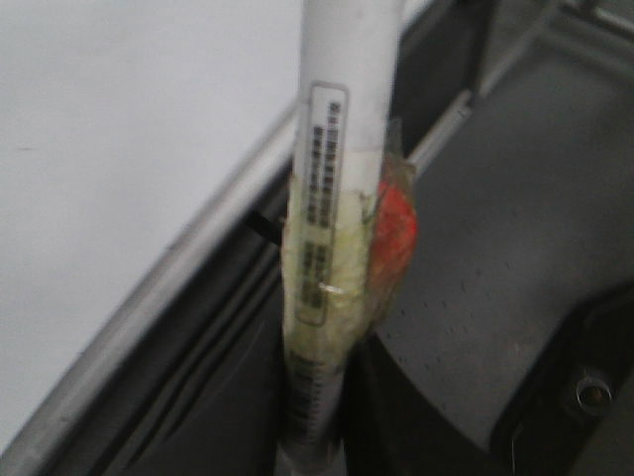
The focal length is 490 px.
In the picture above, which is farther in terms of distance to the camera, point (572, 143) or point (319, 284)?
point (572, 143)

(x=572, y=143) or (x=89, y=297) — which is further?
(x=572, y=143)

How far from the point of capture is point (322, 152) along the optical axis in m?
0.08

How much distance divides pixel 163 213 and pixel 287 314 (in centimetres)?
14.2

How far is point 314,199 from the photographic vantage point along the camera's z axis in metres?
0.08

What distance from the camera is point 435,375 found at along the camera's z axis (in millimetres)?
958

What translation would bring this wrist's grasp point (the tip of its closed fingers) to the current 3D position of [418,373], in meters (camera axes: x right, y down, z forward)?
(0.199, 0.272, 0.851)

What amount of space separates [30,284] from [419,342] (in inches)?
34.41

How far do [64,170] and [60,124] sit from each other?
18 mm

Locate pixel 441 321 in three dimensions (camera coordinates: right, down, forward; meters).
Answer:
(0.248, 0.208, 0.983)

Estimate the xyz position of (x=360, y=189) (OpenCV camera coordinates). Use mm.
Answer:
(7, -5, 81)

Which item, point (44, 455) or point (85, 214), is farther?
point (44, 455)

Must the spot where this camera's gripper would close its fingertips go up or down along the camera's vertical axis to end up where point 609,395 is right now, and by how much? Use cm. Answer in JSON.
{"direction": "down", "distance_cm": 23.0}

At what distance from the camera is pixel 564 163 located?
101.6 cm

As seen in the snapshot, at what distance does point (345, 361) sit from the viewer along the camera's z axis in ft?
0.32

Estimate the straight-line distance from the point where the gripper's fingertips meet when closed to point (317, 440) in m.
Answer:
0.02

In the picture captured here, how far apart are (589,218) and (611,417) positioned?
40.5 centimetres

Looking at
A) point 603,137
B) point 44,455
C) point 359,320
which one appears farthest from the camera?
point 603,137

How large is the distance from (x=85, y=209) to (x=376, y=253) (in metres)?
0.15

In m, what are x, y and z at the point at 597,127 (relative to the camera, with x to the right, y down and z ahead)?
(0.581, -0.188, 1.023)

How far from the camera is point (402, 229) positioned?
0.330 feet

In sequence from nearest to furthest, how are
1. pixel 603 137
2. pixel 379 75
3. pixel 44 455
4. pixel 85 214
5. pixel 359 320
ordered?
pixel 379 75, pixel 359 320, pixel 85 214, pixel 44 455, pixel 603 137

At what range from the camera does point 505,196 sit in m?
1.02

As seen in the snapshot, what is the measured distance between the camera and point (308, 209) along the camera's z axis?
0.273ft

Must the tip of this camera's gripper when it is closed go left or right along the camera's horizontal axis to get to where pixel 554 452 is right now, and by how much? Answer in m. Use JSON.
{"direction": "right", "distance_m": 0.369}

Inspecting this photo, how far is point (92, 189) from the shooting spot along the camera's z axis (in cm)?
20.1
